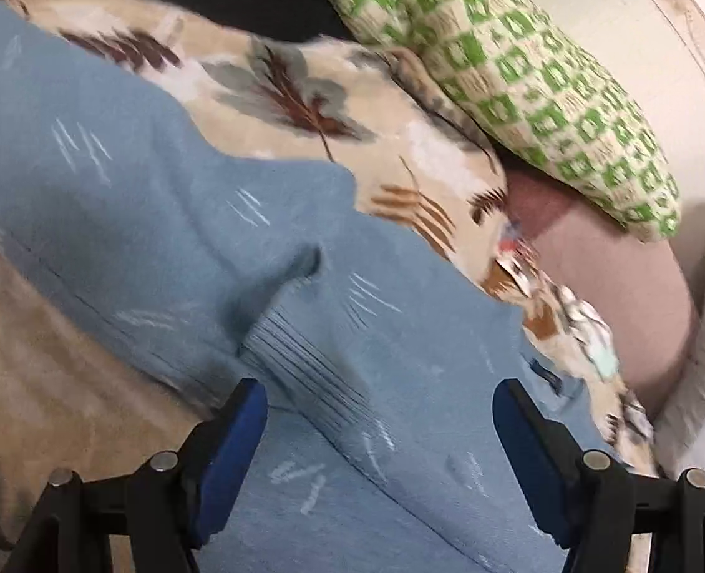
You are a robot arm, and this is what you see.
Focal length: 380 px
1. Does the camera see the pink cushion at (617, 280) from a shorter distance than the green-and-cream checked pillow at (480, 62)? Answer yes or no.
no
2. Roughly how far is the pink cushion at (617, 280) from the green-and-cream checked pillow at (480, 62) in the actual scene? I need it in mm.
405
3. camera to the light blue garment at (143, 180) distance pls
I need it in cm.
17.3
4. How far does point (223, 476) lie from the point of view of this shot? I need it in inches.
3.0
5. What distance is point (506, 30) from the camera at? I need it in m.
0.342
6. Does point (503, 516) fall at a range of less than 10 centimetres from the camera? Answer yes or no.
no
